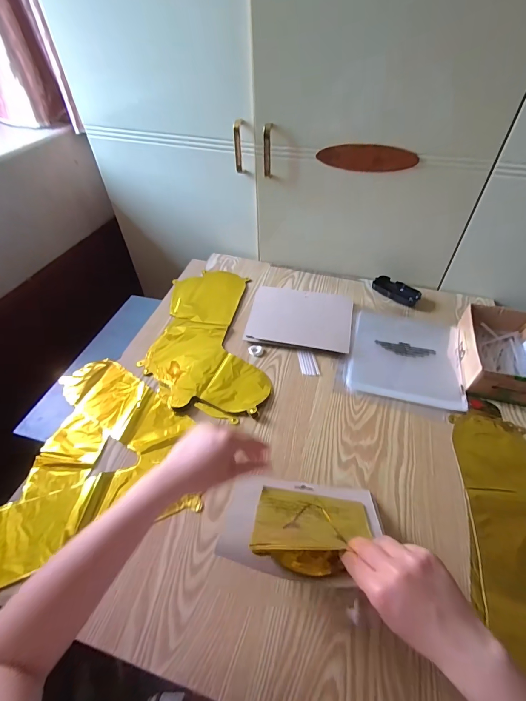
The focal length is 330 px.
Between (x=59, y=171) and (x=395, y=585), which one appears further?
(x=59, y=171)

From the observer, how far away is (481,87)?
58.7 cm

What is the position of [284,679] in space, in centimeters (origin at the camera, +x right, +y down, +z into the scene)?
(2.4, 36.2, 36.5)

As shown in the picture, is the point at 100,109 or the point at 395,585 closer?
the point at 395,585

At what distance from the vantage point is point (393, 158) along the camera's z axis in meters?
0.64

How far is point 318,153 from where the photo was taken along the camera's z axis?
0.68 meters

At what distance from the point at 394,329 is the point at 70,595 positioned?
2.263ft

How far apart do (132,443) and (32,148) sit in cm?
91.4

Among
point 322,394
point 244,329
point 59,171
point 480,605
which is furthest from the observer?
point 59,171

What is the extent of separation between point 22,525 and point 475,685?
1.822 ft

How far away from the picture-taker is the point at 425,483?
50.6 cm

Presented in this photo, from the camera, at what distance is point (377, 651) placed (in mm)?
381

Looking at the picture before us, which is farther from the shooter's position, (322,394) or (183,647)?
(322,394)

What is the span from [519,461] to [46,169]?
1.34 metres

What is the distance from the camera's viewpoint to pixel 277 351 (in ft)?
2.25

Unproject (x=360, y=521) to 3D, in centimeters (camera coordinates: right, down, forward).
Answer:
(12.6, 22.1, 42.9)

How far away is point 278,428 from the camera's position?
1.880 feet

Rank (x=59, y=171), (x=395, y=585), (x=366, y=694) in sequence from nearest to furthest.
(x=395, y=585) → (x=366, y=694) → (x=59, y=171)

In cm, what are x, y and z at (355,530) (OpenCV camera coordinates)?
(11.6, 22.4, 41.3)

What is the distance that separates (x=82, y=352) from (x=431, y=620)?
745mm

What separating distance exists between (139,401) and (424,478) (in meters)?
0.50

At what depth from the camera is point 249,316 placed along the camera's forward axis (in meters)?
0.75

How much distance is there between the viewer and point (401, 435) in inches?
22.19
